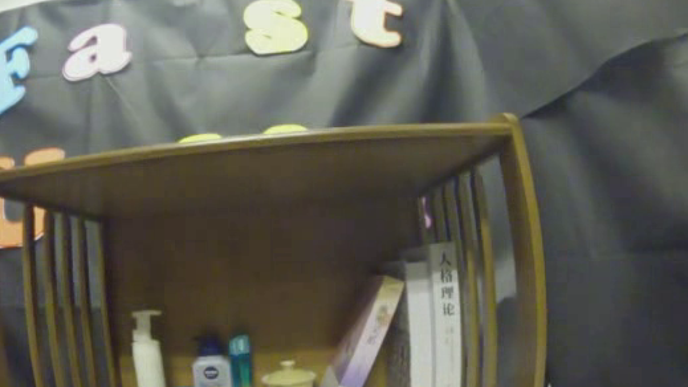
Query: What's the camera depth reading for point (x=40, y=93)?
Result: Around 816 mm
Query: What is the distance between point (x=163, y=288) and point (x=40, y=93), measured point to point?
Result: Around 706 mm
Query: As seen in the photo, which lies farther from the camera: point (x=391, y=77) or point (x=340, y=272)?
Result: Point (x=391, y=77)
Query: Report the depth value at point (x=252, y=288).
Result: Around 565 mm
Query: What is the distance between point (x=391, y=77) and point (x=340, y=272), measured point to point?
Result: Around 629 mm
Query: Work out how far point (x=163, y=288) is from the camera's viewpoint.
Result: Around 540 mm
